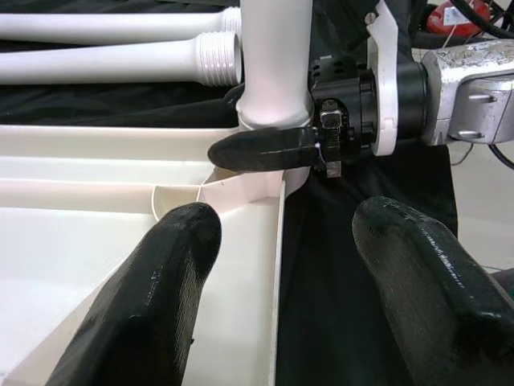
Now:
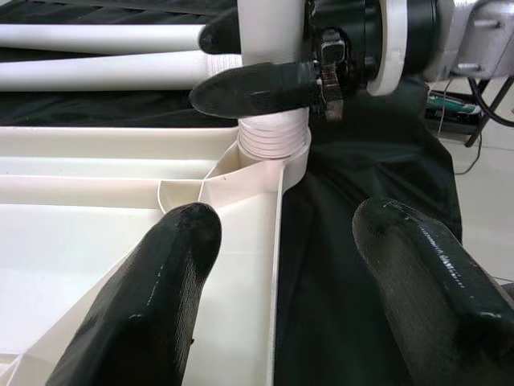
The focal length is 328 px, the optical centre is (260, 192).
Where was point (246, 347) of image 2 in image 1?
[246, 359]
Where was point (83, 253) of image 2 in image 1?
[71, 260]
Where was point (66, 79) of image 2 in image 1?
[50, 73]
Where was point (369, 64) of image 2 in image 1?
moved
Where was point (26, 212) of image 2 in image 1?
[10, 217]
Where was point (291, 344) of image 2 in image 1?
[293, 353]
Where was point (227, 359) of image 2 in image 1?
[226, 372]
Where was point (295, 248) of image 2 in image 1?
[294, 251]
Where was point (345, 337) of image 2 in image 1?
[349, 345]
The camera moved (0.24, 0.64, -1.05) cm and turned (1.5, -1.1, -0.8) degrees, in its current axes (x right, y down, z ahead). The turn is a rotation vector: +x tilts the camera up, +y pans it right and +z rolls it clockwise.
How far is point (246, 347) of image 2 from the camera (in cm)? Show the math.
Same point in image 1: (246, 359)
Lens distortion: small
With the camera's turn undone = (246, 359) rotated by (-1.5, 1.1, 0.8) degrees = (250, 370)
Parallax in y = 370 - 347 = 23 px
Pixels from centre = 370 - 192 = 178 px
Depth = (focal length * move down - pixels from centre * move ahead) / parallax = (328 * 0.64 - 178 * (-1.05)) / 23 = (209.92 - (-186.9)) / 23 = 396.82 / 23 = 17.3 cm
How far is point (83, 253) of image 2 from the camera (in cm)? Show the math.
Same point in image 1: (71, 260)
Lens distortion: small
With the camera's turn undone = (71, 260) rotated by (-1.5, 1.1, 0.8) degrees = (77, 266)
Parallax in y = 266 - 253 = 13 px
Pixels from centre = 266 - 192 = 74 px
Depth = (focal length * move down - pixels from centre * move ahead) / parallax = (328 * 0.64 - 74 * (-1.05)) / 13 = (209.92 - (-77.7)) / 13 = 287.62 / 13 = 22.1 cm
